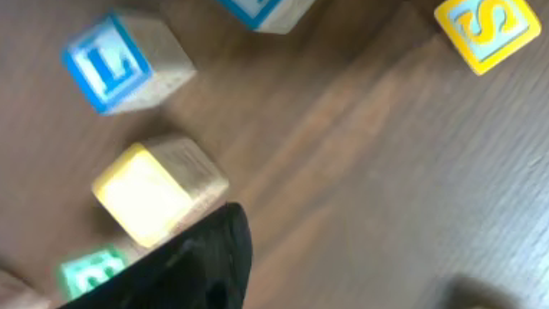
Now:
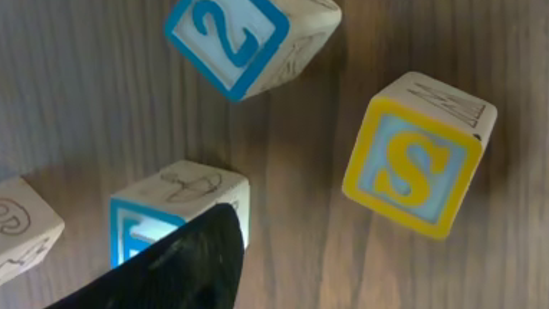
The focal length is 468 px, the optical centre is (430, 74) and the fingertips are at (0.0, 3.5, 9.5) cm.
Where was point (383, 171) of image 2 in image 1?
[470, 13]
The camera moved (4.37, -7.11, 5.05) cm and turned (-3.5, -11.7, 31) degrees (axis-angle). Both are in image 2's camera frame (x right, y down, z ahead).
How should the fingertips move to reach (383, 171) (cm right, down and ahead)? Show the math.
Same point in image 1: (470, 13)
Lens distortion: small
Without the rotation = (470, 13) rotated by (3.5, 11.7, -31) degrees = (518, -56)
Parallax in y = -56 - 171 = -227 px
Pixels from centre = -56 - 74 = -130 px
Depth = (focal length * move down - pixels from centre * move ahead) / parallax = (468 * (-7.11) - (-130) * 5.05) / (-227) = (-3327.48 - (-656.5)) / (-227) = -2670.98 / (-227) = 11.8 cm
Right of the camera = (x - centre x) * depth / focal length = (383 - 430) * 11.8 / 468 = -1.2 cm
Down from the camera = (y - centre y) * depth / focal length = (171 - 74) * 11.8 / 468 = 2.4 cm
From the fingertips = (right, down, depth) - fingertips = (-1.2, 2.4, 11.8) - (0.0, 3.5, 9.5) = (-1.2, -1.1, 2.3) cm
Would the fingertips close on that exact spot? no
